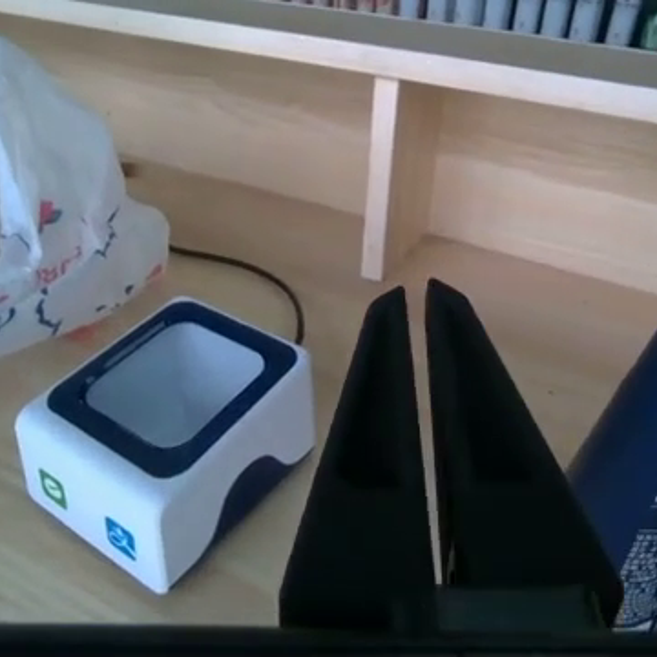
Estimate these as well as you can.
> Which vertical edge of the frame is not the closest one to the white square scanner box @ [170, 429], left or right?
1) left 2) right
2
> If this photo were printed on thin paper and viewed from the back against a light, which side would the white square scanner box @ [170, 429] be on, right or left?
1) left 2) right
2
